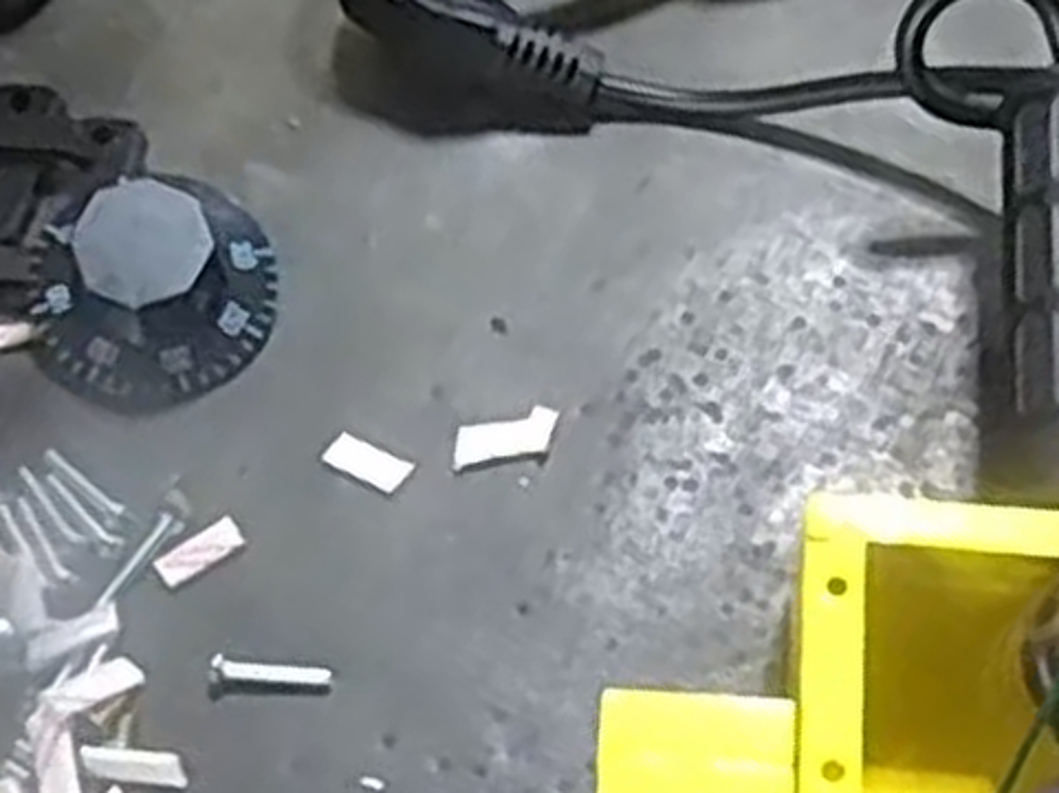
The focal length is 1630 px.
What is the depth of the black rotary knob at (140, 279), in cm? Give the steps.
Edges: (33, 309), (280, 309)
Physical span: about 5.0 cm
Span in the image = 280 - 33 = 247 px
Depth = focal length * physical span / span in the image = 1630 * 5.0 / 247 = 33.0 cm
